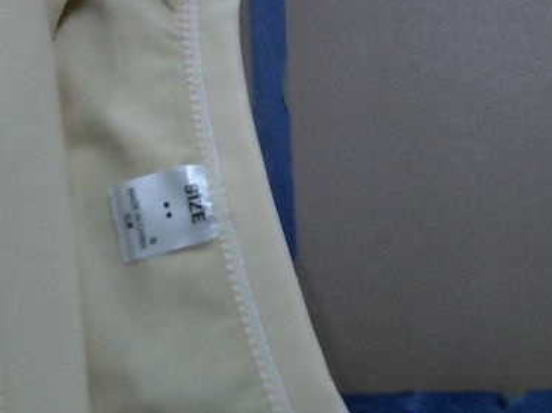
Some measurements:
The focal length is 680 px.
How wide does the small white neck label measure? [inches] 1.0 inches
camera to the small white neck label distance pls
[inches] 6.8 inches
